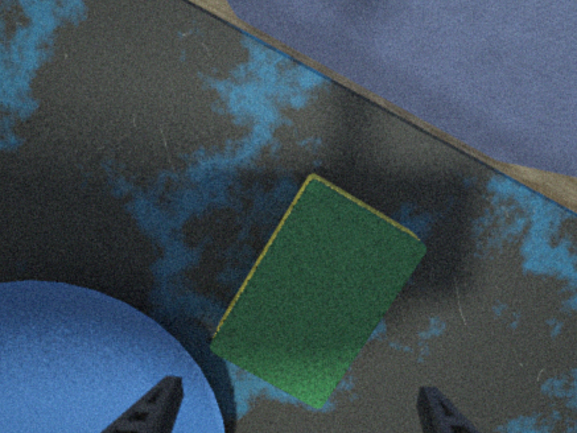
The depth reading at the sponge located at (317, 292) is 0.197 m.
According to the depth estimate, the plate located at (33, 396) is 0.239 m from the camera.
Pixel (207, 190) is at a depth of 0.215 m.
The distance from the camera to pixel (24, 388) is 0.239 m.
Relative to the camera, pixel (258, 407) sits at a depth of 0.241 m.
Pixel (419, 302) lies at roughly 0.225 m from the camera.
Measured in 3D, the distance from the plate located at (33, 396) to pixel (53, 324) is 0.047 m.
